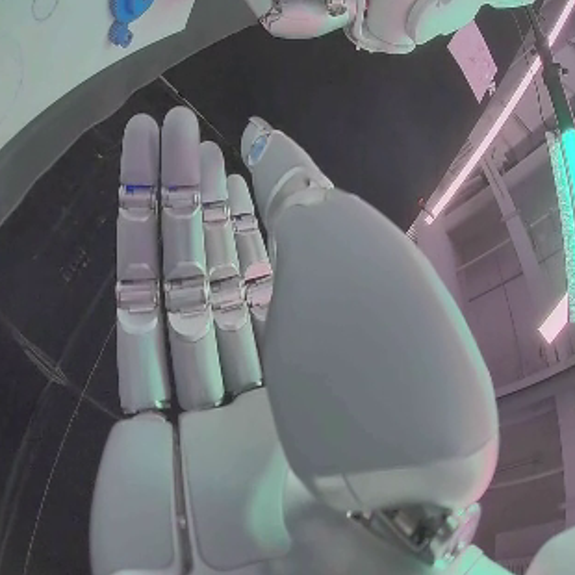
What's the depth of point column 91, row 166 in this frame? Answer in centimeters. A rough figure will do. Point column 91, row 166 appears at a camera distance of 66 centimeters.
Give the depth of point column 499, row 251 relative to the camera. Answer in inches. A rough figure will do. From where the picture was taken, point column 499, row 251 is about 86 inches away.
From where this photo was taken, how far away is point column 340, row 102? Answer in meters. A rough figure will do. Point column 340, row 102 lies at roughly 0.93 meters from the camera.
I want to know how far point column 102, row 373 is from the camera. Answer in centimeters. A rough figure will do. The depth of point column 102, row 373 is 61 centimeters.
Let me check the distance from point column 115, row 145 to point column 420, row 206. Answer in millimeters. The straight-line distance between point column 115, row 145 and point column 420, row 206 is 1405 millimeters.
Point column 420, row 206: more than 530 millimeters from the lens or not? yes
